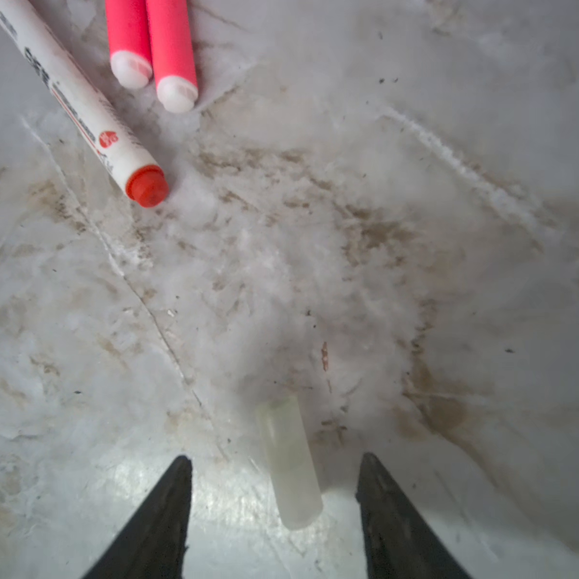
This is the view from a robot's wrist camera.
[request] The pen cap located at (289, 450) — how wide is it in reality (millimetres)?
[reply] Close to 17 mm.
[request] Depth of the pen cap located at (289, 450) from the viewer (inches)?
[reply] Roughly 4.6 in from the viewpoint.
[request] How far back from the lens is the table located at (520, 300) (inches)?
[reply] I'd estimate 4.1 in.
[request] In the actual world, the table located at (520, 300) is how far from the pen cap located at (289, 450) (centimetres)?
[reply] They're about 9.1 cm apart.
